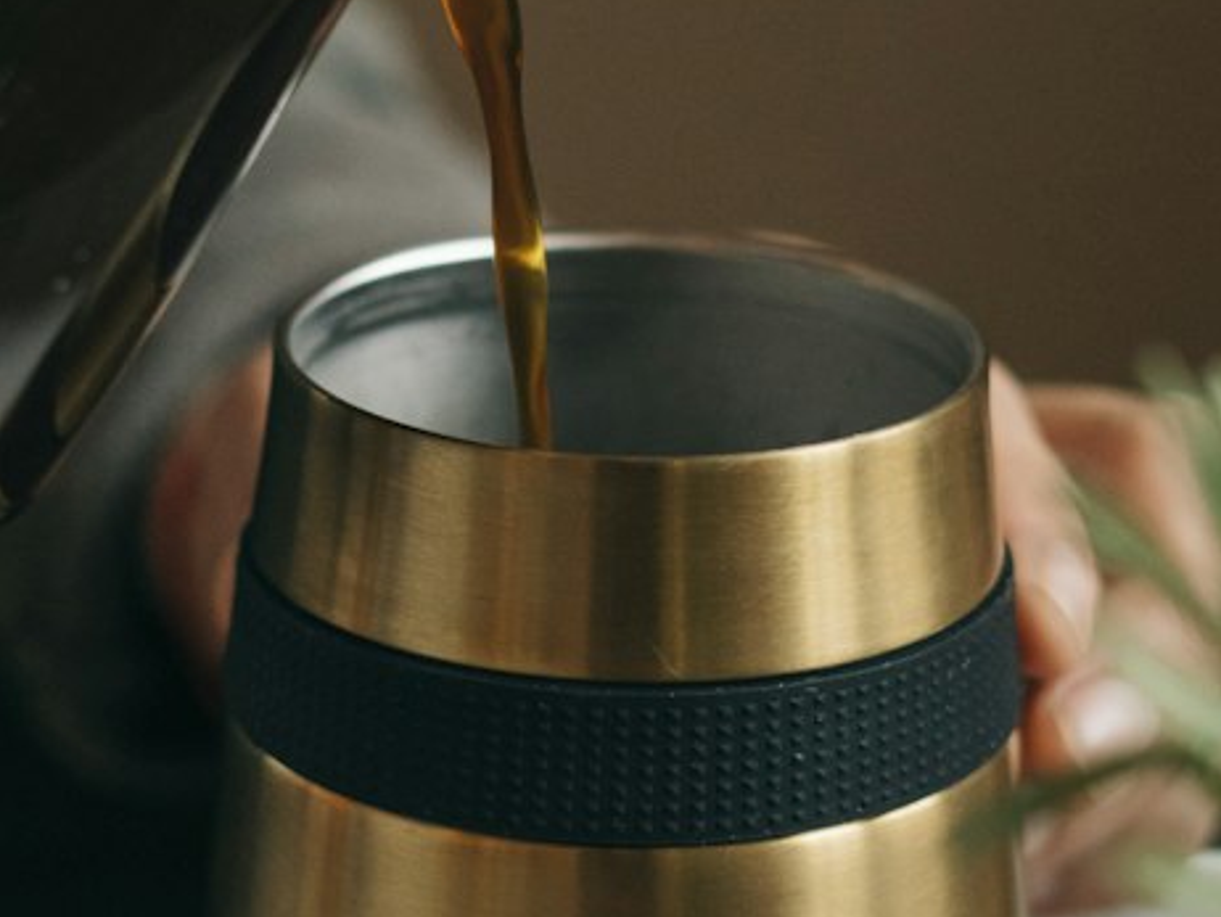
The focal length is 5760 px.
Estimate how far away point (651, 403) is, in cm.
60.0
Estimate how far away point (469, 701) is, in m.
0.53
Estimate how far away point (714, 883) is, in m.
0.54
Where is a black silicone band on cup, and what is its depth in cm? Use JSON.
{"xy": [614, 730], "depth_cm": 53.1}
